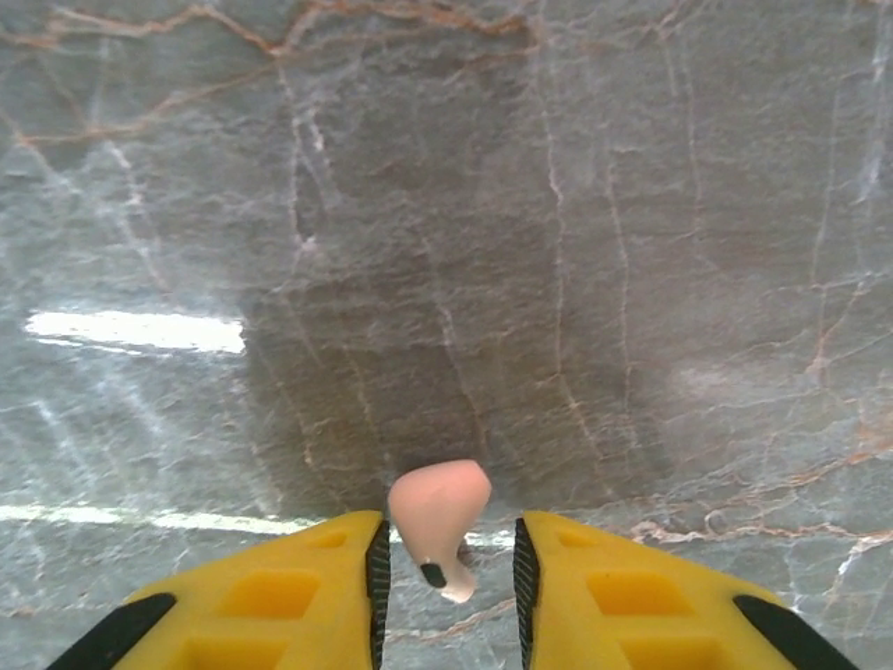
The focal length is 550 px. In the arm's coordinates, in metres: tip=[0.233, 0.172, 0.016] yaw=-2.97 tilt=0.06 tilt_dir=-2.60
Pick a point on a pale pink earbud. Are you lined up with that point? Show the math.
Pale pink earbud: at (437, 510)
Where the gripper would land: (454, 535)
Offset right in the image ≈ -0.003 m
Offset up in the image ≈ 0.008 m
Image right, in the arm's axes = (cos(yaw), sin(yaw)) = (cos(-2.97), sin(-2.97)) = (-0.985, -0.171)
Image up, in the arm's axes = (-sin(yaw), cos(yaw)) = (0.171, -0.985)
Move = offset right × image right + offset up × image up = -0.003 × (-0.985, -0.171) + 0.008 × (0.171, -0.985) = (0.004, -0.007) m
Target = tip + move = (0.233, 0.172) + (0.004, -0.007) = (0.237, 0.165) m
Distance to move = √(0.004² + (-0.007)²) = 0.008 m
Lined up (within 0.02 m)? 0.008 < 0.02, so yes
